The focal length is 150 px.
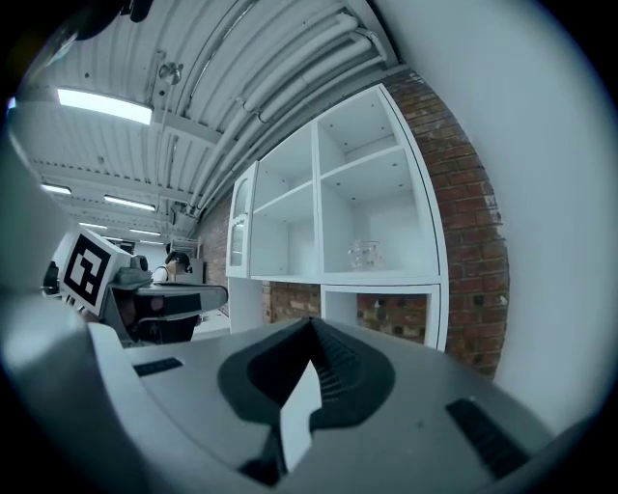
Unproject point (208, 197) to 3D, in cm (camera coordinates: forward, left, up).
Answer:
(223.2, 183.8, 87.7)

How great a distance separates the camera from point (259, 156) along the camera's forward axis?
152.0 centimetres

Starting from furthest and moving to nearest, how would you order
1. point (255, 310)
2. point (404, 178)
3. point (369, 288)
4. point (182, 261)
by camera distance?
point (182, 261), point (255, 310), point (404, 178), point (369, 288)

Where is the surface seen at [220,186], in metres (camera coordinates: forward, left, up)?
(1.984, 1.409, 0.932)

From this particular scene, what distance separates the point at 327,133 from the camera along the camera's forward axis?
1.805 feet

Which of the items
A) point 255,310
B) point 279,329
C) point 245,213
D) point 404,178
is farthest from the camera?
point 255,310

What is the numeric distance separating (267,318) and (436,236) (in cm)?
117.3

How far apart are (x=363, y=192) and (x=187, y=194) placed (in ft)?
12.66

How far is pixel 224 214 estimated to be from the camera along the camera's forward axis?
2.06 meters

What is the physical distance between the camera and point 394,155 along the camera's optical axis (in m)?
0.31

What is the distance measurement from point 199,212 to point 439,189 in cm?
389.2

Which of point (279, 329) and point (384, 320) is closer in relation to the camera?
point (279, 329)

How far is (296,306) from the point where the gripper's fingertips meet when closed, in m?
0.84

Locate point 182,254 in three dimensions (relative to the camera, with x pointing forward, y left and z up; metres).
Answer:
(1.384, 1.489, -0.095)

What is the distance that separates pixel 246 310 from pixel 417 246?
1030 millimetres

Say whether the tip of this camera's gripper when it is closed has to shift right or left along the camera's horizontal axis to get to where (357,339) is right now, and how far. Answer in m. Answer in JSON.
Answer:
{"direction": "right", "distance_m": 0.033}

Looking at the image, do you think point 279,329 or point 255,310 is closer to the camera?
point 279,329

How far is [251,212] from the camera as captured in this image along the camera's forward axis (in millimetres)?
703

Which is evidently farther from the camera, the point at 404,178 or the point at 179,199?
the point at 179,199

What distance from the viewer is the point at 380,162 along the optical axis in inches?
13.67

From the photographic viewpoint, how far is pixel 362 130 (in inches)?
20.75

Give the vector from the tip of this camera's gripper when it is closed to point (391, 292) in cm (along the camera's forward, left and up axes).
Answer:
(17.3, -17.9, -4.7)

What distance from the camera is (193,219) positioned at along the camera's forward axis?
11.056 ft

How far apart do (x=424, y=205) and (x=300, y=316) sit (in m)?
0.84

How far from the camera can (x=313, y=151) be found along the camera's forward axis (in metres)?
0.48

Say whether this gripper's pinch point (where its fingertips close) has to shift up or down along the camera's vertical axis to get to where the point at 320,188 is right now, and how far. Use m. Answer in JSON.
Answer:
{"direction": "up", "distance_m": 0.233}

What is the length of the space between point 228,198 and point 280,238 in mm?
1805
